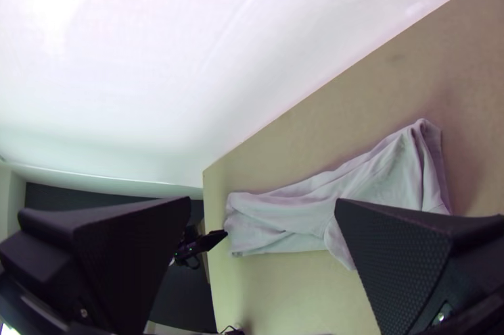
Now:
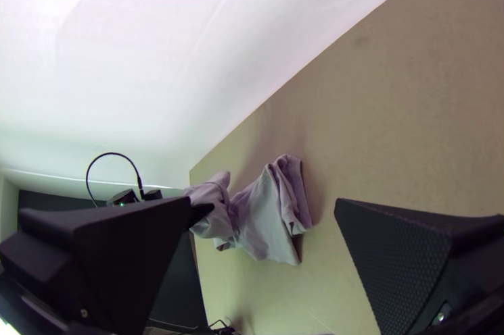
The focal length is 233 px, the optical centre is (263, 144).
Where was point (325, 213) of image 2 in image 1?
hidden
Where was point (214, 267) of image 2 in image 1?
[226, 271]
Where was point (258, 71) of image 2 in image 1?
[283, 78]
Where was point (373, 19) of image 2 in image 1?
[410, 35]
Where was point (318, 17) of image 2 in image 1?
[352, 27]
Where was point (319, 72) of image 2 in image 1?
[349, 85]
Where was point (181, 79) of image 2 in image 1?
[201, 83]
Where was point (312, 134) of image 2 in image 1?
[339, 151]
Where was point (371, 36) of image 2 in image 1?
[407, 53]
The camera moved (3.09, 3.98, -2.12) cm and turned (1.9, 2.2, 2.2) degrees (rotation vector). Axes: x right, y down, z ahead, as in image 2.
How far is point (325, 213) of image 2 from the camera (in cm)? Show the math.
Match in image 1: hidden, so can't triangulate
Estimated depth ~ 39.0 cm
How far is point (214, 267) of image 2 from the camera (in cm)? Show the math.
Match in image 1: (226, 271)
Lens distortion: too large to triangulate
Estimated depth ~ 73.7 cm
